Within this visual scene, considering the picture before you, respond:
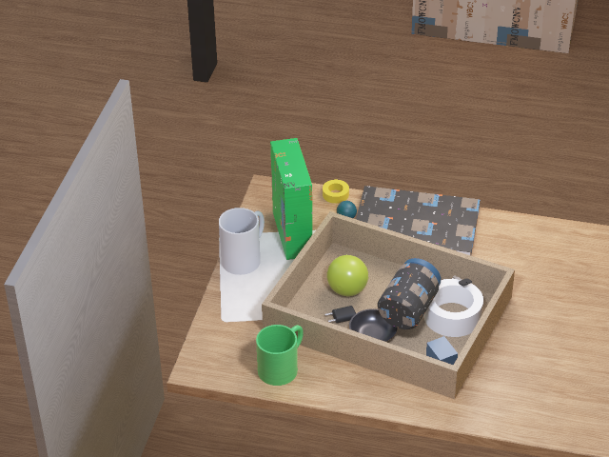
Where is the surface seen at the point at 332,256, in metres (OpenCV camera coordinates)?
(0.057, 0.057, 2.991)

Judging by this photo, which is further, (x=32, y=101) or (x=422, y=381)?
(x=32, y=101)

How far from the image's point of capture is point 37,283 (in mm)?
2764

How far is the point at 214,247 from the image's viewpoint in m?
4.231

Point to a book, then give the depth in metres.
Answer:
[422, 216], 3.054 metres

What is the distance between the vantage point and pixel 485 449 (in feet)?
11.992

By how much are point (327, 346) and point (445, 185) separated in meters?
1.735

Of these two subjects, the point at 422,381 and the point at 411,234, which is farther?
the point at 411,234

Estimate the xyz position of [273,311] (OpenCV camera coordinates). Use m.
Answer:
(-0.059, 0.158, 2.785)

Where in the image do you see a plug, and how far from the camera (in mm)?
(342, 314), 2840 mm

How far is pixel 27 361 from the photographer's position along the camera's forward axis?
2.783 meters

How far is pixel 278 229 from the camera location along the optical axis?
304.9 centimetres

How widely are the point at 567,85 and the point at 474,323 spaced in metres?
2.164

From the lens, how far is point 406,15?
5.122m

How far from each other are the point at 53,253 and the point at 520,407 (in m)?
0.936

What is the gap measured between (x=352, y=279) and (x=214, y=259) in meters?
1.388

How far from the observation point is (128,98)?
3.140m

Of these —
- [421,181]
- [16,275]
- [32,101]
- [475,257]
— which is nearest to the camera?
[16,275]

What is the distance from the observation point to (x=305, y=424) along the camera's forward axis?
3.725 metres
